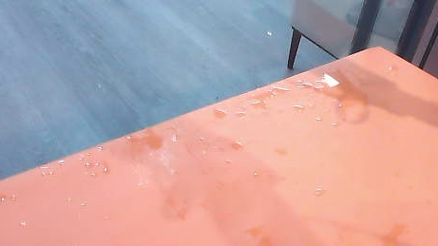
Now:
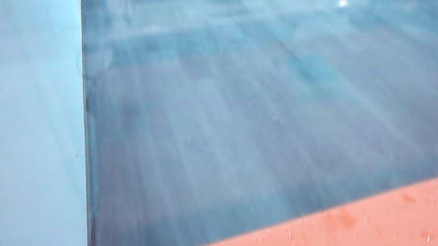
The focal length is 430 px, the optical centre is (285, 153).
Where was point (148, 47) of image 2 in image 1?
out of view
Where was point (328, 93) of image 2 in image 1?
[144, 21]
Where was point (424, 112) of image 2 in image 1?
[246, 39]
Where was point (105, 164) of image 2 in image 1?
out of view
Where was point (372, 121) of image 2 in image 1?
[196, 49]
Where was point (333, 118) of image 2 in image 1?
[153, 48]
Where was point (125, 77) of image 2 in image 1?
out of view
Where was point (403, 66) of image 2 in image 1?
out of view
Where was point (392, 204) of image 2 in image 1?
[202, 120]
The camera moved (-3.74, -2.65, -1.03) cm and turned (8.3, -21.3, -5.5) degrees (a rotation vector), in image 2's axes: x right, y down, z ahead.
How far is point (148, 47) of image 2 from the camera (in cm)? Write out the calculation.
In image 1: out of view, so can't triangulate
Depth: about 269.3 cm
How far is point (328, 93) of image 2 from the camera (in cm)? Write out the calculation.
In image 1: (144, 21)
Lens distortion: small
Corrected for the turn = (144, 21) rotated by (-8.3, 21.3, 5.5) degrees = (320, 87)
Parallax in x = 320 - 328 = -8 px, too small to triangulate
Depth: about 220.5 cm
